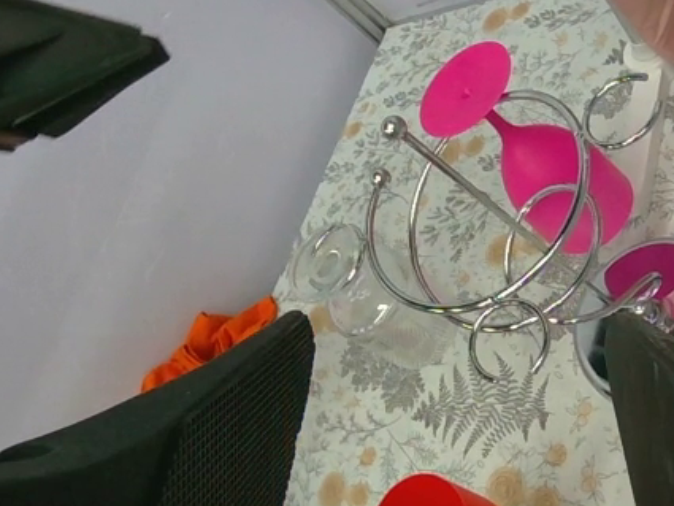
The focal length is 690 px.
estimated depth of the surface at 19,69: 0.339 metres
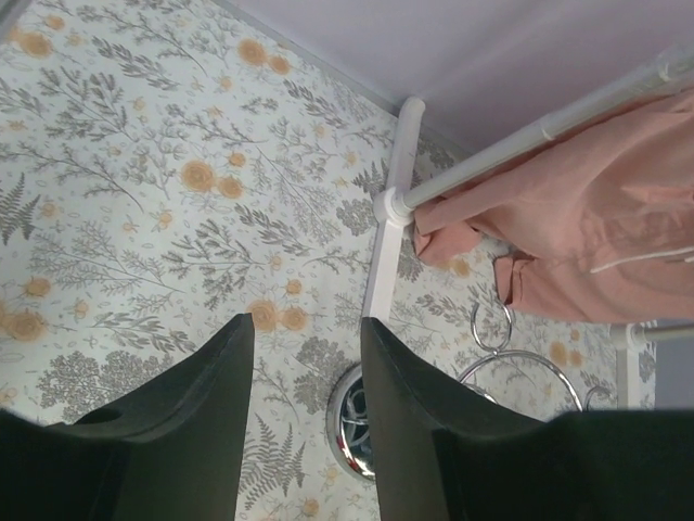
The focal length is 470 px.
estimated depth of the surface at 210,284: 0.523 metres
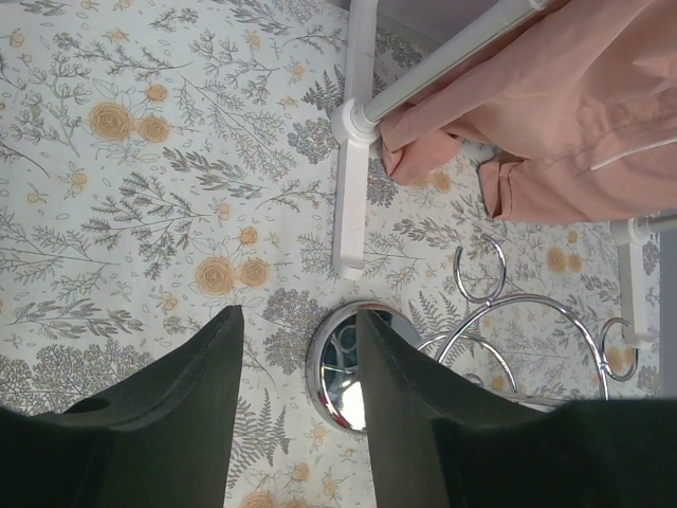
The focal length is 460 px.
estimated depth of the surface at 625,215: 0.641 metres
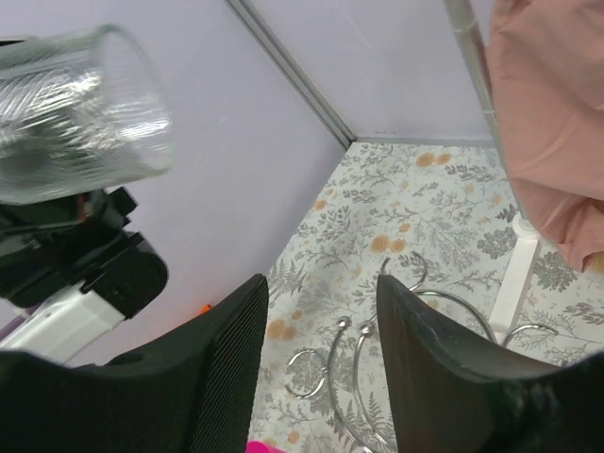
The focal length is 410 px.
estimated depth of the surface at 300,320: 0.782 metres
